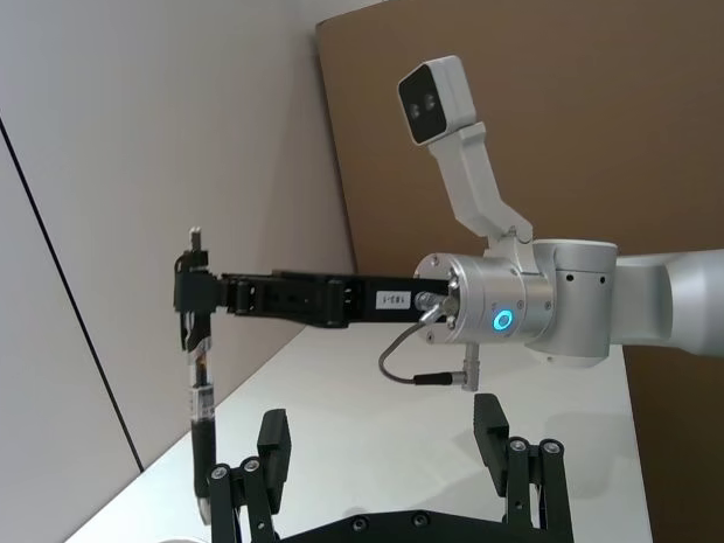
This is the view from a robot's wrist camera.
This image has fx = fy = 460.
How much more distant from the viewpoint is the spot at pixel <589, 418> than the spot at pixel <19, 112>? Reply in plain English.
Depth-wise, the spot at pixel <589, 418> exceeds the spot at pixel <19, 112> by 87 mm.
Which object lies further away from the lens, the spot at pixel <245, 487> or the spot at pixel <398, 22>? Reply in plain English.
From the camera's viewpoint, the farther of the spot at pixel <245, 487> and the spot at pixel <398, 22> is the spot at pixel <398, 22>.
What's the depth of the spot at pixel <444, 77> in this frame? Reply in plain English.
The z-distance from the camera to the spot at pixel <444, 77> is 252 mm.
What's the z-distance of the spot at pixel <486, 289> from the camera? Reply in plain English.
The distance between the lens and the spot at pixel <486, 289> is 251 mm.
Estimate depth: the spot at pixel <510, 402>. Reply in plain English.
The distance between the lens and the spot at pixel <510, 402> is 475 mm.
How far off is the spot at pixel <510, 402> from the spot at pixel <398, 22>? Reply in plain English.
The estimated distance from the spot at pixel <510, 402> to the spot at pixel <398, 22> is 541 mm.
